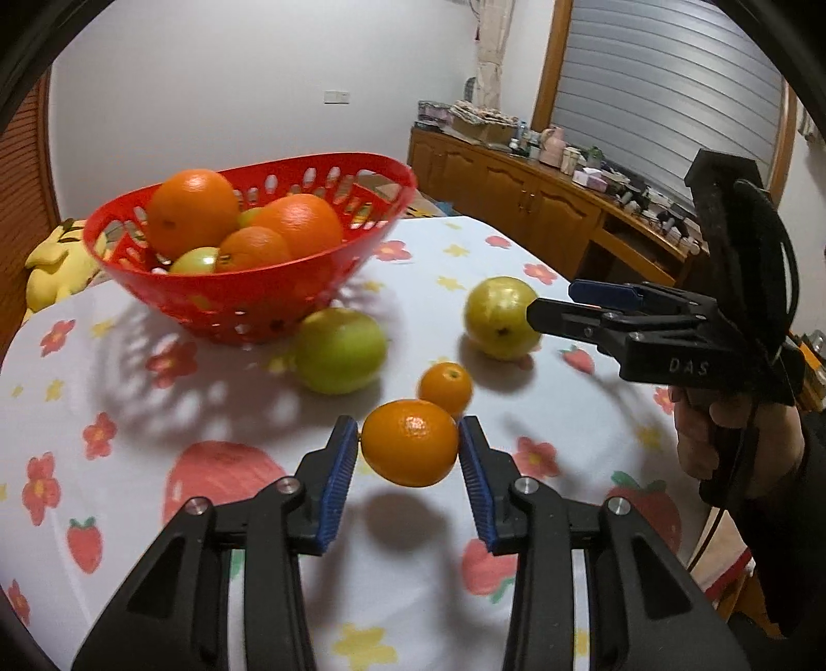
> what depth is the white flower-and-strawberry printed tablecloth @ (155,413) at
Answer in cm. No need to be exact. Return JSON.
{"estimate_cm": 15}
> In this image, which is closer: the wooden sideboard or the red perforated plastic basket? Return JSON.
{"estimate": "red perforated plastic basket"}
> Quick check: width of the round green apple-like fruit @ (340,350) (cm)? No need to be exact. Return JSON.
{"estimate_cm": 5}
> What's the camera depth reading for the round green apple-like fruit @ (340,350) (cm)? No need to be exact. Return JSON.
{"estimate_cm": 16}
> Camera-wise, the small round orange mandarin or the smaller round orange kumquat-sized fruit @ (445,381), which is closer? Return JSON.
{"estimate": "small round orange mandarin"}
